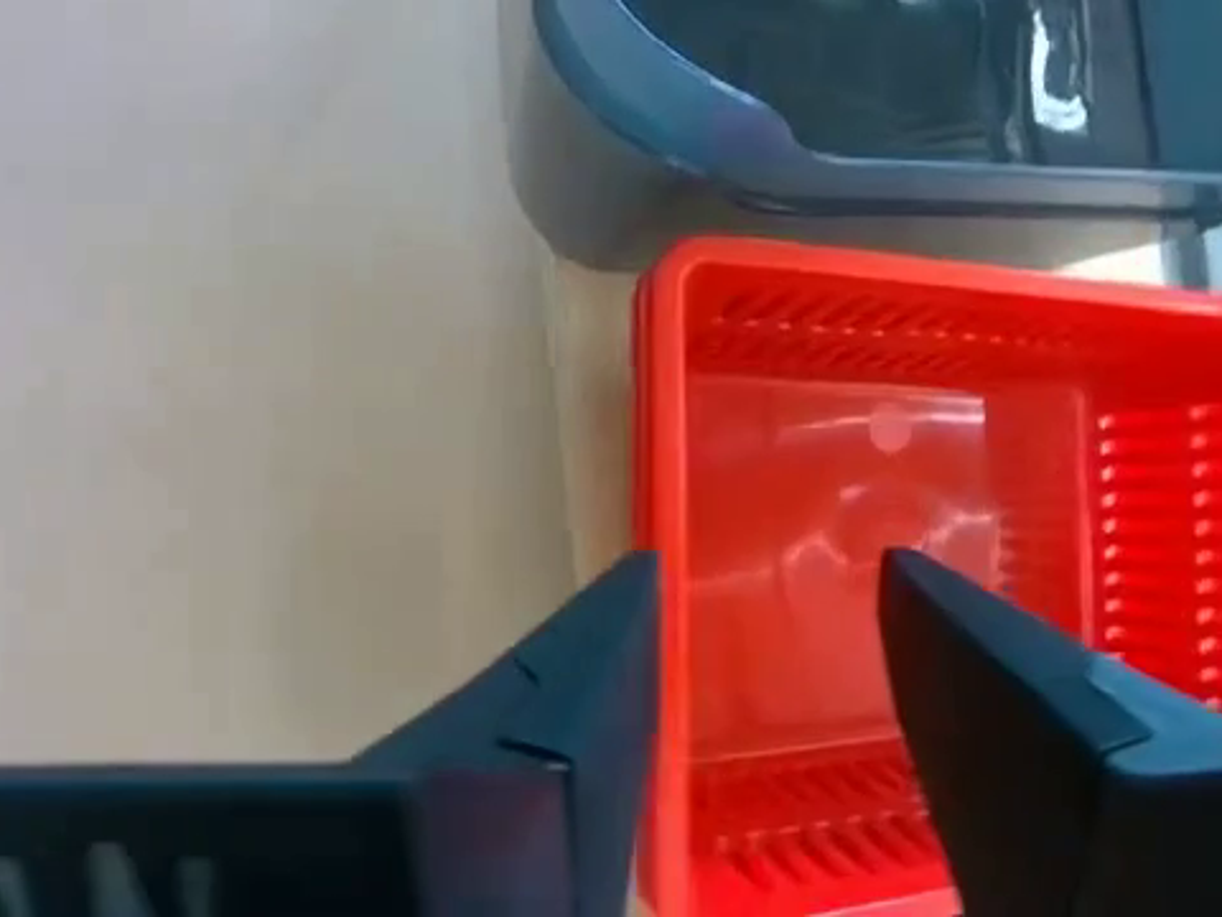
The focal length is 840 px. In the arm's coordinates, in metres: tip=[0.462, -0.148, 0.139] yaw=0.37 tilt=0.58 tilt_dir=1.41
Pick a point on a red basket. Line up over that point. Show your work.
Red basket: at (1037, 424)
Spot straight below the gripper: (603, 586)
Error right in the image ≈ 0.119 m
Error up in the image ≈ 0.048 m
Image right, in the arm's axes = (cos(yaw), sin(yaw)) = (cos(0.37), sin(0.37)) = (0.932, 0.362)
Image up, in the arm's axes = (-sin(yaw), cos(yaw)) = (-0.362, 0.932)
Move = error right × image right + error up × image up = 0.119 × (0.932, 0.362) + 0.048 × (-0.362, 0.932) = (0.094, 0.088) m
Target = tip + move = (0.462, -0.148) + (0.094, 0.088) = (0.556, -0.060) m
Distance to move = √(0.094² + 0.088²) = 0.129 m
Lined up to begin with (within 0.02 m)? 0.129 ≥ 0.02, so no
